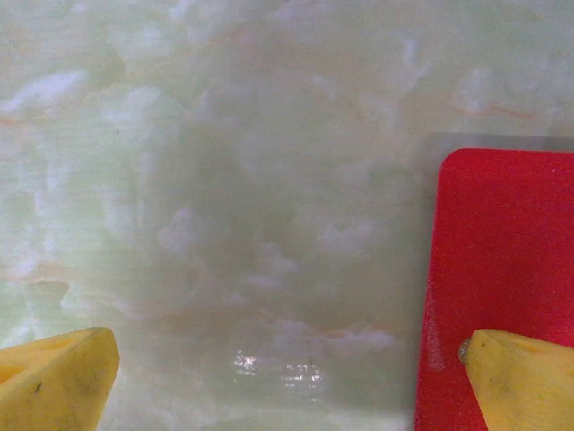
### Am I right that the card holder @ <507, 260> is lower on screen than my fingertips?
No.

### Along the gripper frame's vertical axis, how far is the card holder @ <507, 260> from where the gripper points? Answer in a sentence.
Aligning the fingers with the card holder @ <507, 260>, as seen in the wrist camera, takes a vertical move of 1.6 centimetres up.

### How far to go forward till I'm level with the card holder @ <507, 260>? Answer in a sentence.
The axial distance from the jaws to the card holder @ <507, 260> is 0.8 centimetres.

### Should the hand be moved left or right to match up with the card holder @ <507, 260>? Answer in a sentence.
The side of the gripper that the card holder @ <507, 260> is on is the right.

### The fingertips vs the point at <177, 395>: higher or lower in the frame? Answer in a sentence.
The fingertips are higher in the frame.

